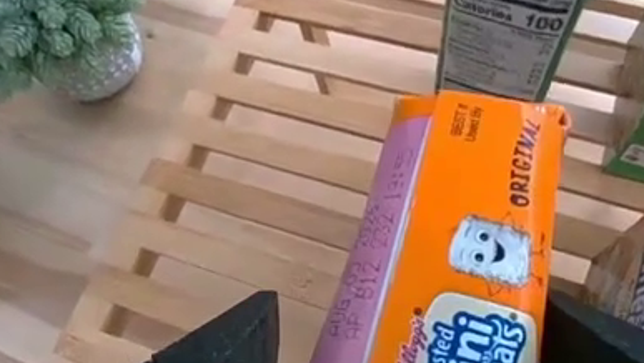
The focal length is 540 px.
deeper object, the orange cereal box at (443, 293) vs the point at (326, 115): The point at (326, 115).
the shelf at (235, 183) range from camera: 250 mm.
the orange cereal box at (443, 293)–the point at (22, 174) distance: 475 mm.
